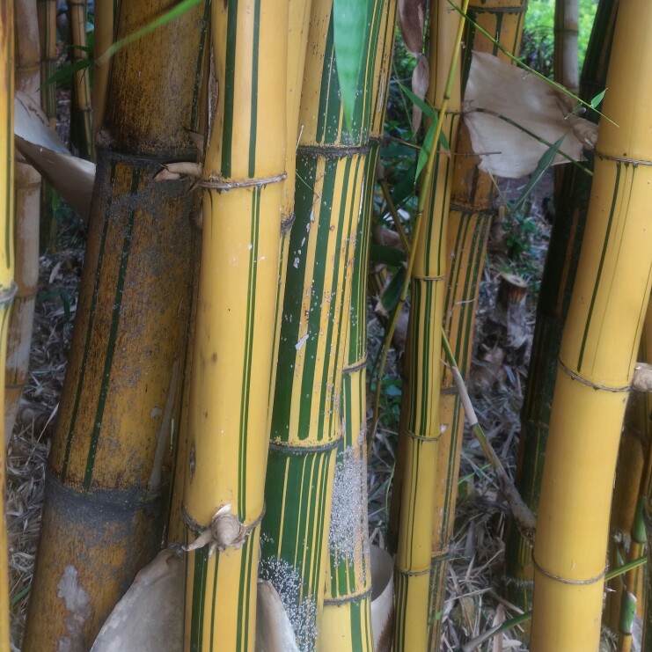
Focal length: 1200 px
I'd like the distance from the camera to the dried bamboo leaf at (516,110). Roughly is fine.
Answer:
5 ft
Tell which is farther away: the knot on bamboo stalk at (222,531) or the white fungus patch on culm at (349,509).
Answer:
the white fungus patch on culm
